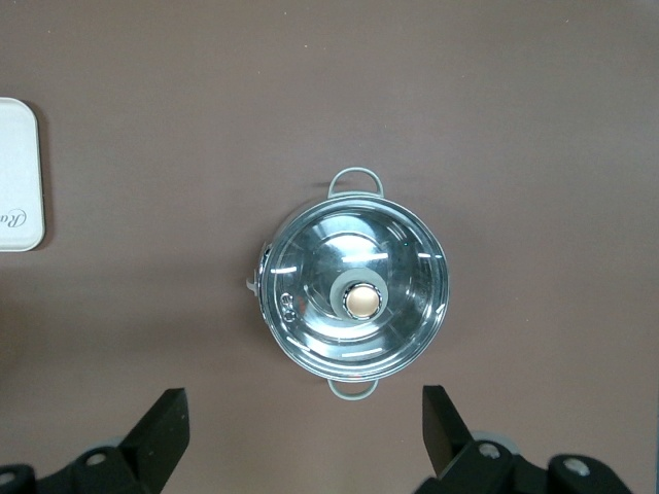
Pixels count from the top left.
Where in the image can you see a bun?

no bun visible

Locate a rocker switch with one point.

rocker switch not visible

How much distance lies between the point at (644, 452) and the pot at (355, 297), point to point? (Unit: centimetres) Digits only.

66.8

